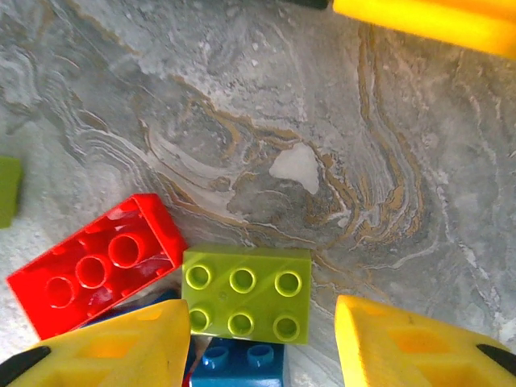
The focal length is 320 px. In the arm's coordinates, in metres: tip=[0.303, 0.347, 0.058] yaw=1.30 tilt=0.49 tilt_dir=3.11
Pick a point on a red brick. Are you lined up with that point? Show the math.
Red brick: pixel (97, 271)
Going straight down, the gripper lands at: (269, 294)
Error right in the picture ≈ -0.067 m
Error up in the picture ≈ 0.008 m
Picture right, in the arm's axes = (cos(yaw), sin(yaw)) = (cos(1.30), sin(1.30)) = (0.267, 0.964)
Picture up, in the arm's axes = (-sin(yaw), cos(yaw)) = (-0.964, 0.267)
Move = error right × picture right + error up × picture up = -0.067 × (0.267, 0.964) + 0.008 × (-0.964, 0.267) = (-0.026, -0.062) m
Goal = tip + move = (0.303, 0.347) + (-0.026, -0.062) = (0.277, 0.285) m
Length of the move = √((-0.026)² + (-0.062)²) = 0.067 m
Lined up (within 0.02 m)? 0.067 ≥ 0.02, so no
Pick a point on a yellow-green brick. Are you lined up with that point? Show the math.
Yellow-green brick: pixel (246, 294)
Going straight down, the gripper lands at: (269, 294)
Error right in the picture ≈ -0.009 m
Error up in the picture ≈ 0.001 m
Picture right, in the arm's axes = (cos(yaw), sin(yaw)) = (cos(1.30), sin(1.30)) = (0.267, 0.964)
Picture up, in the arm's axes = (-sin(yaw), cos(yaw)) = (-0.964, 0.267)
Move = error right × picture right + error up × picture up = -0.009 × (0.267, 0.964) + 0.001 × (-0.964, 0.267) = (-0.003, -0.008) m
Goal = tip + move = (0.303, 0.347) + (-0.003, -0.008) = (0.300, 0.339) m
Length of the move = √((-0.003)² + (-0.008)²) = 0.009 m
Lined up (within 0.02 m)? 0.009 < 0.02, so yes
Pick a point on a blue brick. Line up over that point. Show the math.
Blue brick: pixel (238, 363)
Going straight down, the gripper lands at: (269, 294)
Error right in the picture ≈ -0.010 m
Error up in the picture ≈ -0.023 m
Picture right, in the arm's axes = (cos(yaw), sin(yaw)) = (cos(1.30), sin(1.30)) = (0.267, 0.964)
Picture up, in the arm's axes = (-sin(yaw), cos(yaw)) = (-0.964, 0.267)
Move = error right × picture right + error up × picture up = -0.010 × (0.267, 0.964) + (-0.023) × (-0.964, 0.267) = (0.020, -0.016) m
Goal = tip + move = (0.303, 0.347) + (0.020, -0.016) = (0.323, 0.331) m
Length of the move = √(0.020² + (-0.016)²) = 0.026 m
Already lined up (within 0.02 m)? 0.026 ≥ 0.02, so no
